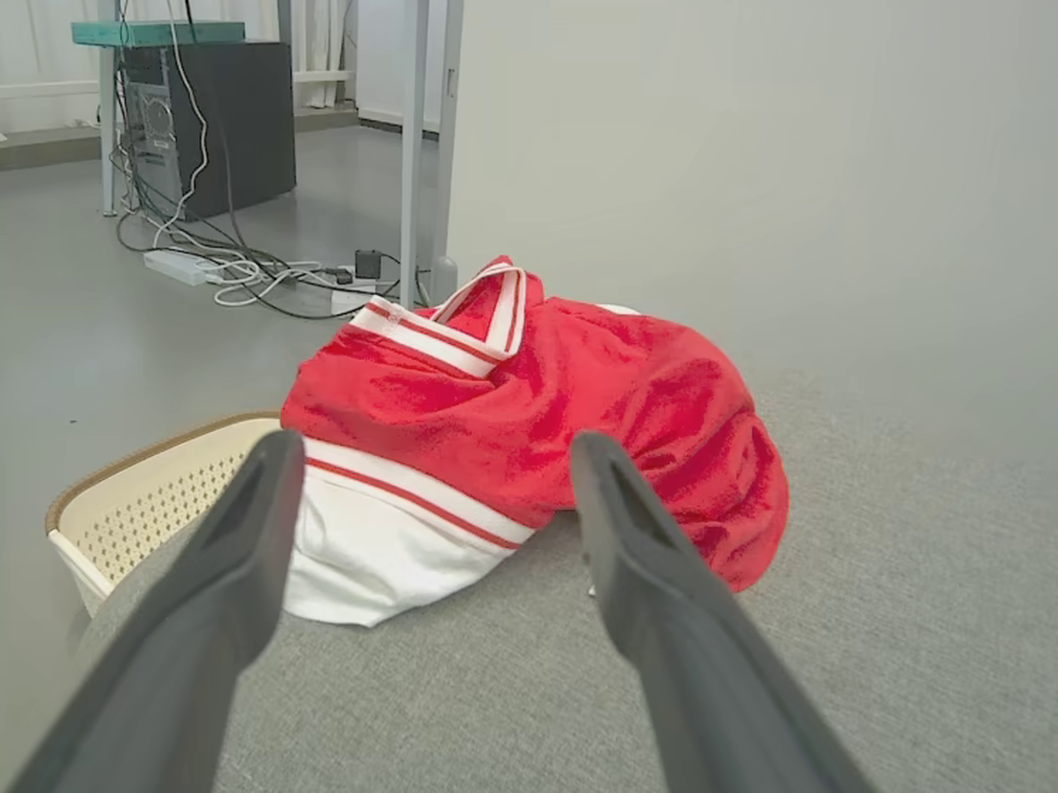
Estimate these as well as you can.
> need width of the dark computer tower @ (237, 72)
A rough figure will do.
About 42 cm.
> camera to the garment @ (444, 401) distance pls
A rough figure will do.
About 31 cm.
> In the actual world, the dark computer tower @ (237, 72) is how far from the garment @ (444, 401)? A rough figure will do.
About 163 cm.
